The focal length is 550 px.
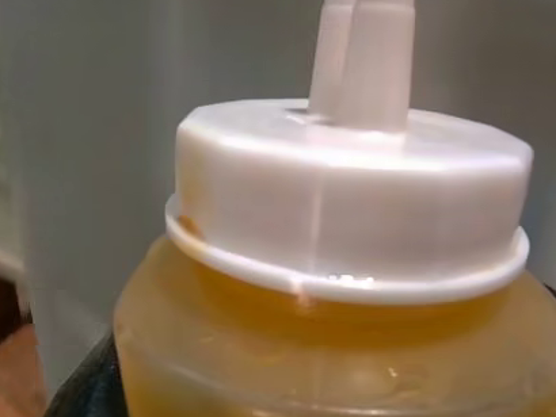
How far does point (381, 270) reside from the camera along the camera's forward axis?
0.054m

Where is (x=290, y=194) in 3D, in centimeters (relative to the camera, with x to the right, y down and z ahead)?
(0.1, -0.1, 5.3)

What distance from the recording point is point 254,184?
0.054 meters

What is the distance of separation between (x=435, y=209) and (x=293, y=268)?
0.63 inches

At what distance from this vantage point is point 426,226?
5.6 centimetres

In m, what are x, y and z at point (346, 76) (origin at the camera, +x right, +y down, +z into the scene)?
(0.008, -0.014, 0.061)

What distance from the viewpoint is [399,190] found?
0.175ft

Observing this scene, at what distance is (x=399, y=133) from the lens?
0.197 feet

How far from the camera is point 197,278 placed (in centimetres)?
5.9

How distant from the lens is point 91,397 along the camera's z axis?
0.061m

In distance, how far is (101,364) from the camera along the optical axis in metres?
0.064

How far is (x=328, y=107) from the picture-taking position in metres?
0.062

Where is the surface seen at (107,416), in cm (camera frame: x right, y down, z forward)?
(-1.8, 2.3, 5.9)
